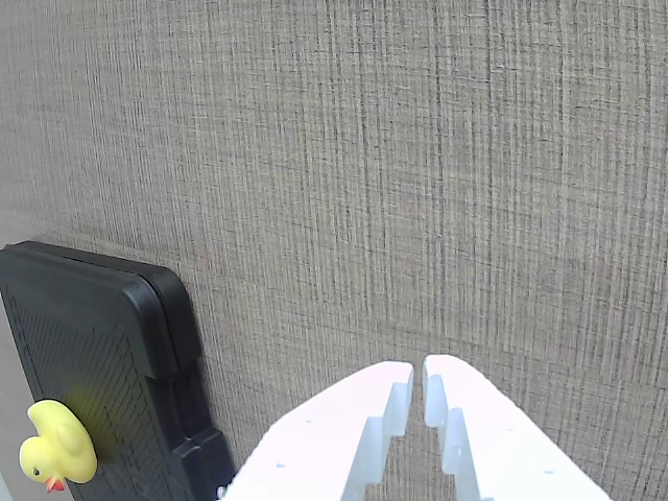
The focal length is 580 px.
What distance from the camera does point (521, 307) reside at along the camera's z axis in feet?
0.375

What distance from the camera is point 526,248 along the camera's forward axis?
11.0 cm

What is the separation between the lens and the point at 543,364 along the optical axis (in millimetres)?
116

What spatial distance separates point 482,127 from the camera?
10.6cm

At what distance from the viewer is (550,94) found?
9.7 cm
